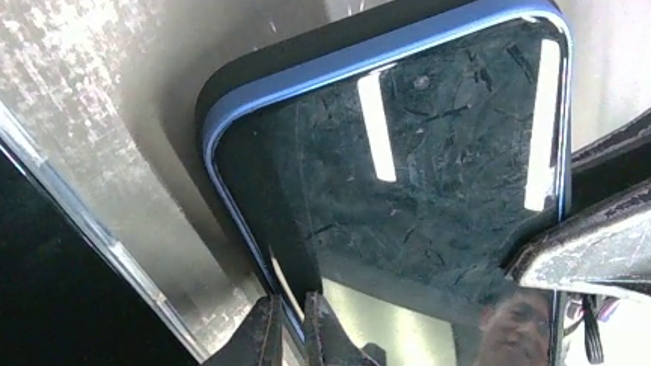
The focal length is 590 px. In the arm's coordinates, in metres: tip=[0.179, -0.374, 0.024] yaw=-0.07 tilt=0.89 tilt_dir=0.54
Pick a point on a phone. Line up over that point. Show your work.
Phone: pixel (430, 175)
Where the gripper would land: (262, 294)
Offset right in the image ≈ 0.017 m
Offset up in the image ≈ 0.037 m
Image right, in the arm's axes = (cos(yaw), sin(yaw)) = (cos(-0.07), sin(-0.07)) = (0.998, -0.070)
Image up, in the arm's axes = (-sin(yaw), cos(yaw)) = (0.070, 0.998)
Move = offset right × image right + offset up × image up = 0.017 × (0.998, -0.070) + 0.037 × (0.070, 0.998) = (0.020, 0.036) m
New position = tip + move = (0.179, -0.374) + (0.020, 0.036) = (0.199, -0.338) m
Length of the move = √(0.020² + 0.036²) = 0.041 m
Lined up before the move (within 0.02 m)? 0.041 ≥ 0.02, so no
